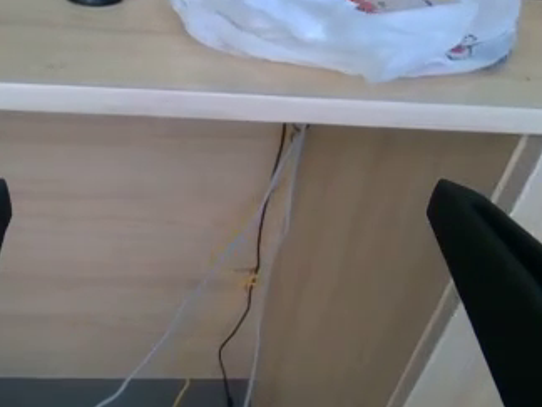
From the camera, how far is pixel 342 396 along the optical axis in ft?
2.424

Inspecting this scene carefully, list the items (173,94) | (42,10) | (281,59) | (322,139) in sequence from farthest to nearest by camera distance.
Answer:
(322,139) > (42,10) > (281,59) > (173,94)

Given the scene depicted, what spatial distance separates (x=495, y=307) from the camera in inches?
4.51

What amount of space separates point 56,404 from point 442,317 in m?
0.934

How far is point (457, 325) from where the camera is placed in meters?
0.535

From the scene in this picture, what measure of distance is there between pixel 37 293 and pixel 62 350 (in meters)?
0.192

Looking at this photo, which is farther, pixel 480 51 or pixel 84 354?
pixel 84 354

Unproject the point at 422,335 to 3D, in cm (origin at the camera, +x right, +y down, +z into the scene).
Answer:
(14.6, 13.1, 56.2)

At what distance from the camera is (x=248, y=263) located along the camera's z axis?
41.83 inches

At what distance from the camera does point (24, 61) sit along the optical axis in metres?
0.361

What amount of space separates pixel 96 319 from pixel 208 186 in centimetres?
41.5

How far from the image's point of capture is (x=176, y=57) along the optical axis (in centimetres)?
39.7

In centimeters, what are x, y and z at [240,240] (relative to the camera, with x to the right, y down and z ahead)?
(-6.0, 7.0, 101.9)

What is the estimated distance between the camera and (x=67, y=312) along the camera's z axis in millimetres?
1088

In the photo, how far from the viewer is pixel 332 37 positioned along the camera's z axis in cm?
34.8

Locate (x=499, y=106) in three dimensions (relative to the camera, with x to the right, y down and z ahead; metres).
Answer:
(0.154, -0.066, 0.404)

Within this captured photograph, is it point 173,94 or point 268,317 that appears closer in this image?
point 173,94

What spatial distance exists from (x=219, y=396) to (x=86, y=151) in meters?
0.652

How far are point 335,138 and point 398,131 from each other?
0.596 feet

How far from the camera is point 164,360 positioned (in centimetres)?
122.3

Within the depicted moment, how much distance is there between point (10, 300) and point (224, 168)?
53.7 centimetres

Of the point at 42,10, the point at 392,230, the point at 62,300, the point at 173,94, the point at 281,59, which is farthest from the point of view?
the point at 62,300

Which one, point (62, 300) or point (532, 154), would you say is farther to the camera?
point (62, 300)
